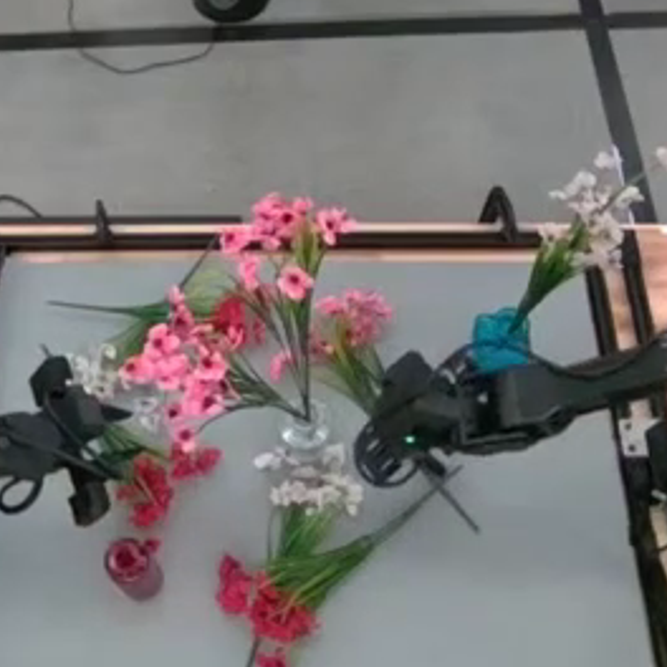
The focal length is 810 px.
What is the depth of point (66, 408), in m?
0.819
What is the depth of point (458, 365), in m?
0.951
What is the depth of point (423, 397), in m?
0.792
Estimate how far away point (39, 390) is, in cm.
89.8
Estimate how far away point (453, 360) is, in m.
0.956
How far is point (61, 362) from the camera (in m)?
0.891
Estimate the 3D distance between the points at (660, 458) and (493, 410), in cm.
25.7
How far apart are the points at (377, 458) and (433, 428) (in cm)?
12.2
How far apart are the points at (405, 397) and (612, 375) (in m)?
0.194
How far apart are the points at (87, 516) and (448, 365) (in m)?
0.443
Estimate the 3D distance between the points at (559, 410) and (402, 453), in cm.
22.6
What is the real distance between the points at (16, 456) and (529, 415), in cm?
47.9
